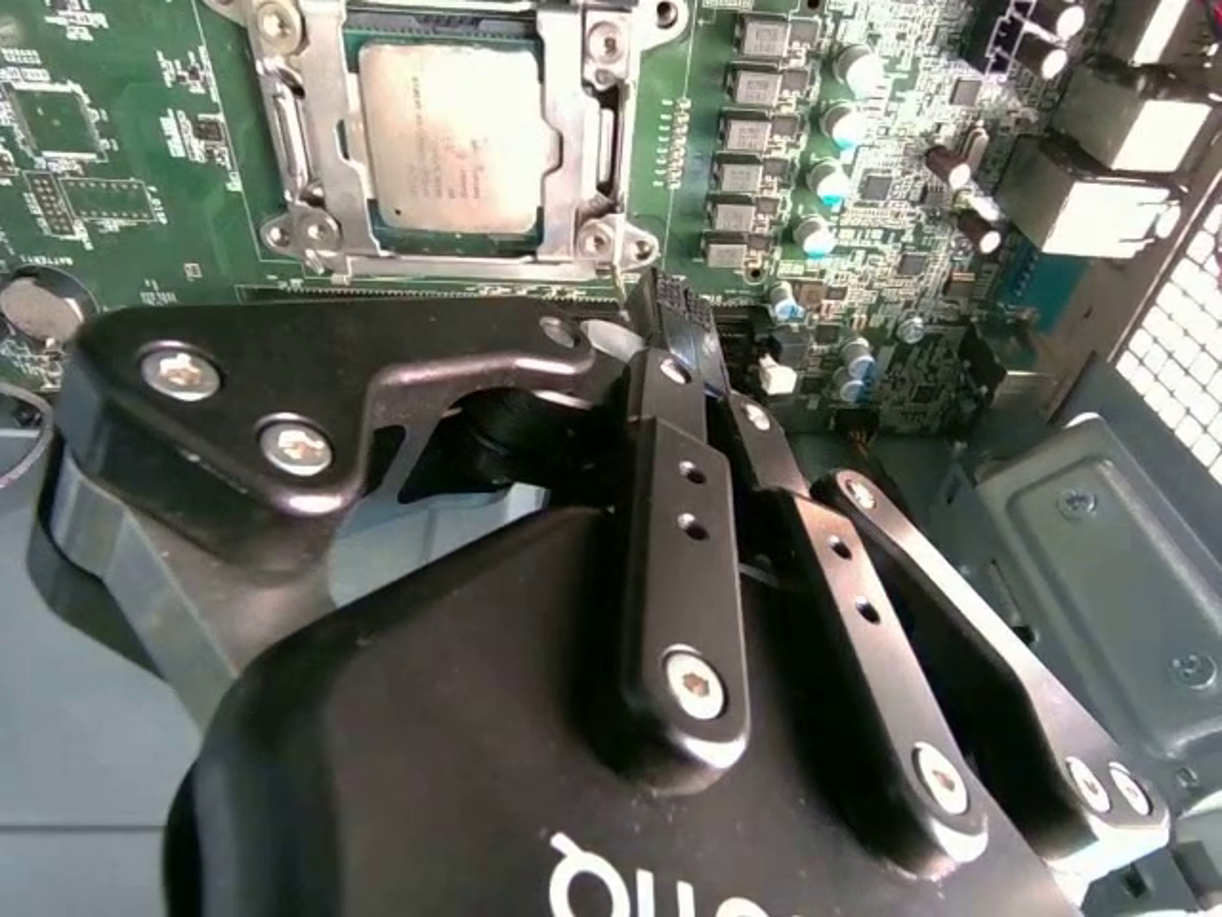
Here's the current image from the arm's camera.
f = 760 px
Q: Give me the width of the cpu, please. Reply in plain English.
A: That'd be about 44 mm.
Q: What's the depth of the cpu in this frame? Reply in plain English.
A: It's 175 mm away.
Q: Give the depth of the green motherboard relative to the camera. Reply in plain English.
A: 185 mm or so.
